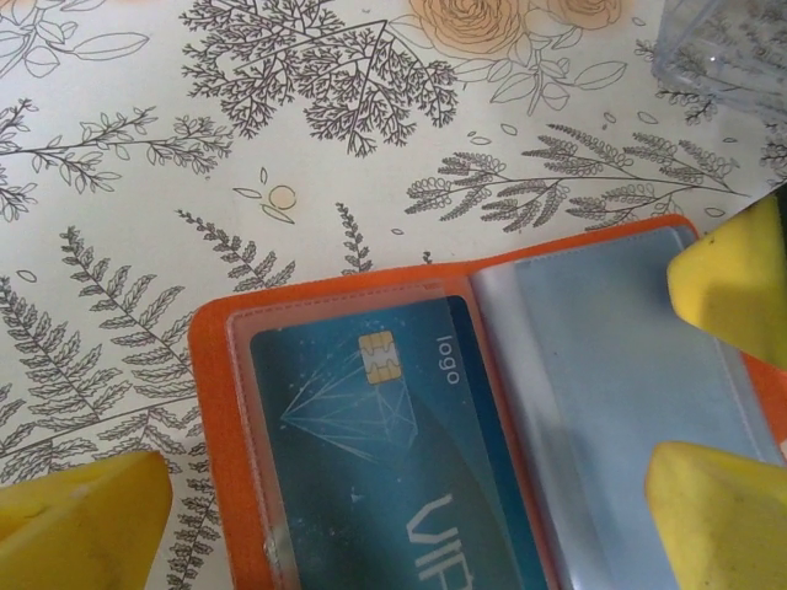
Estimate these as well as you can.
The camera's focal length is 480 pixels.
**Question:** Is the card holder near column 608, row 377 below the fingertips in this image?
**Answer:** No.

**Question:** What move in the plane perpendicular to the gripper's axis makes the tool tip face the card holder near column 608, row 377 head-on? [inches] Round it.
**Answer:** Right by 2 in / up by 0 in.

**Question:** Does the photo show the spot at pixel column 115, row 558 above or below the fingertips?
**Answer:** Below.

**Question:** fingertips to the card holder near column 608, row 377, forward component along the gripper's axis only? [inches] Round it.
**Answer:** Approx. 1 in.

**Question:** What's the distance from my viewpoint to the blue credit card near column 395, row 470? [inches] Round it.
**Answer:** Approx. 4 in.

